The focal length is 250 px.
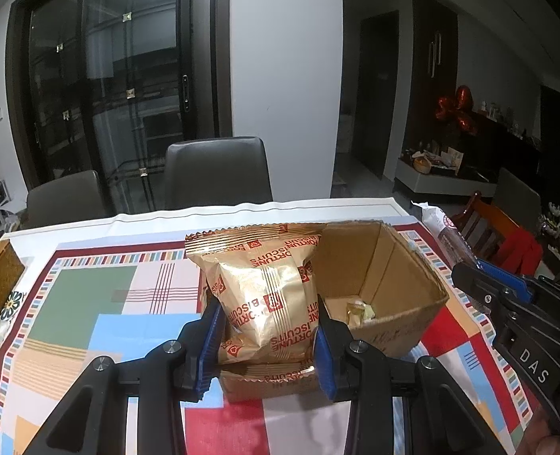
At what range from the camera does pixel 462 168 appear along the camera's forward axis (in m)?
2.144

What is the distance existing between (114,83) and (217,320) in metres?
1.555

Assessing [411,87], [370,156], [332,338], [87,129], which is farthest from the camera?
[370,156]

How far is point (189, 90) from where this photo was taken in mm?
1116

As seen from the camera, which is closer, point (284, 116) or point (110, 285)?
point (110, 285)

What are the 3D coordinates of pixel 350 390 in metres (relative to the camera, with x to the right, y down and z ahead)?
(0.023, 0.050, 0.061)

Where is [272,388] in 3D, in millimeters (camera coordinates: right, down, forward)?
(-5, 169, 217)

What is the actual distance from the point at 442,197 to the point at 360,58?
2136mm

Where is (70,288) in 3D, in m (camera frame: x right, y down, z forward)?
(-0.424, 0.120, 0.351)

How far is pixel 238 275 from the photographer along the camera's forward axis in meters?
0.093

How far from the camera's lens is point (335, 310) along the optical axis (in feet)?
1.152

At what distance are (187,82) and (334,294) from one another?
1285mm

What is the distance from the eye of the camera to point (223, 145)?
0.825m

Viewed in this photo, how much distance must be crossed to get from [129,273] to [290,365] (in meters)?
0.436

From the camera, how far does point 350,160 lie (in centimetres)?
324.8

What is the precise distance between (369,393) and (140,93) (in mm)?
1533

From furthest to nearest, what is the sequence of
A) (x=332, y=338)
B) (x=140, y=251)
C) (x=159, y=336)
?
(x=140, y=251) > (x=159, y=336) > (x=332, y=338)

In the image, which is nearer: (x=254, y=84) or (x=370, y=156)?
(x=254, y=84)

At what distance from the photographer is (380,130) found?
2.640 meters

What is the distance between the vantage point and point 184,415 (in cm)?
21.2

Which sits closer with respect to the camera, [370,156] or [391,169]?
[391,169]

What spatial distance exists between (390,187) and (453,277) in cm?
269.7

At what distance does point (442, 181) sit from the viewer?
2025 mm
